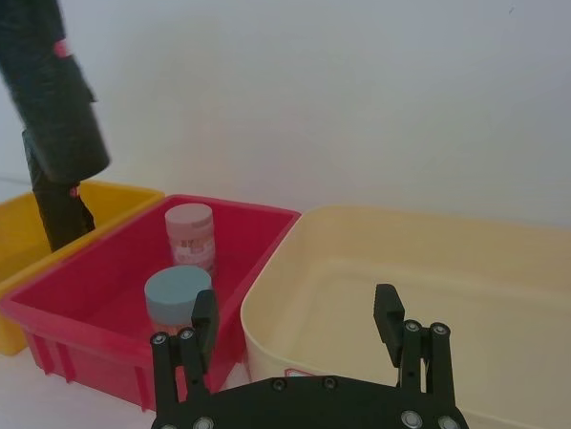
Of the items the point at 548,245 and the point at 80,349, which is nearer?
the point at 80,349

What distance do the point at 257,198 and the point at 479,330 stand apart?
0.328m

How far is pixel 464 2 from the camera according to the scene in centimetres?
38.2

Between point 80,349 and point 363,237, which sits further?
point 363,237

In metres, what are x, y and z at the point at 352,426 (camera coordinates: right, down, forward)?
(0.018, 0.058, 0.101)

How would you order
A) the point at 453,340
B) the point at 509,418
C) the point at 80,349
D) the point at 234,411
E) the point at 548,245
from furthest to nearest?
1. the point at 548,245
2. the point at 453,340
3. the point at 509,418
4. the point at 80,349
5. the point at 234,411

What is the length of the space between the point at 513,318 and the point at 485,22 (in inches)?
11.87

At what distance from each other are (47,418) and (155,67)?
43.8 centimetres

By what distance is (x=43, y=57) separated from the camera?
0.232 m

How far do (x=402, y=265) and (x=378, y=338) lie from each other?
0.116 m

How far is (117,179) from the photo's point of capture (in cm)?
62.5

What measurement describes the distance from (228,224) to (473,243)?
0.914ft

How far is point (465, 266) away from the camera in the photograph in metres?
0.418

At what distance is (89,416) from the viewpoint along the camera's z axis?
27.7 cm

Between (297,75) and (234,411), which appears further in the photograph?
(297,75)

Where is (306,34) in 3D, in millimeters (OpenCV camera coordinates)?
(24, -213, 443)

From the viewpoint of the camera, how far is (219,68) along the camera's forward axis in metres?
0.495

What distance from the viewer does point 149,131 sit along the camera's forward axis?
56.9 cm

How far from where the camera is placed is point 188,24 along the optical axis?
1.587ft

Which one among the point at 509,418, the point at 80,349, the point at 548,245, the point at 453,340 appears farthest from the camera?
the point at 548,245

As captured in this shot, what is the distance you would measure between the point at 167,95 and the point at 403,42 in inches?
12.73

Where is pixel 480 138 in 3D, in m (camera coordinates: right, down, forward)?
(0.224, -0.088, 0.430)

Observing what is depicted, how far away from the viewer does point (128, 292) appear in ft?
1.316
